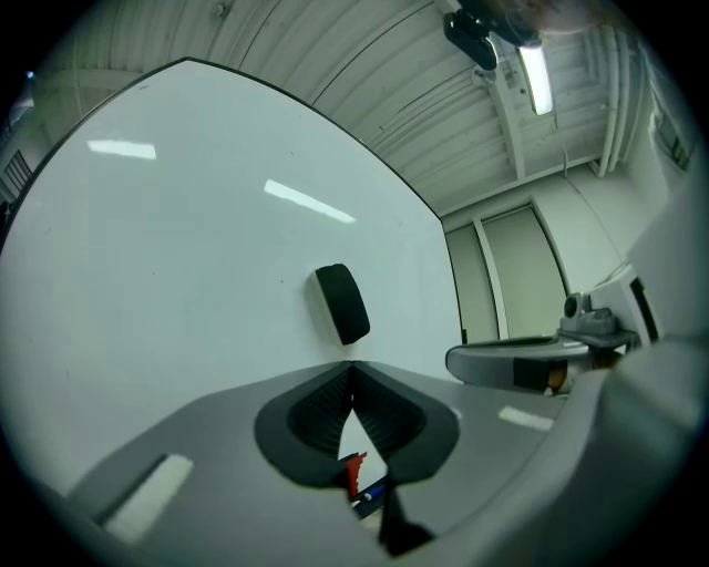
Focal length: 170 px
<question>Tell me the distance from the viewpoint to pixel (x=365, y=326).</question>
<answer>The z-distance from the camera to pixel (x=365, y=326) is 8.8 in.</answer>
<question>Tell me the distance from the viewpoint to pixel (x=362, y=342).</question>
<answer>The z-distance from the camera to pixel (x=362, y=342) is 10.1 in.</answer>
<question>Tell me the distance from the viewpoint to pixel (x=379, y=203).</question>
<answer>The z-distance from the camera to pixel (x=379, y=203) is 15.1 in.</answer>
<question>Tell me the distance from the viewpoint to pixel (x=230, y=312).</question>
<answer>The z-distance from the camera to pixel (x=230, y=312) is 5.8 in.</answer>
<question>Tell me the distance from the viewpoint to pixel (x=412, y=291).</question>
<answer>The z-distance from the camera to pixel (x=412, y=291) is 15.4 in.</answer>
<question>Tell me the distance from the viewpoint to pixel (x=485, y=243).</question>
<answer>The z-distance from the camera to pixel (x=485, y=243) is 60.9 in.</answer>
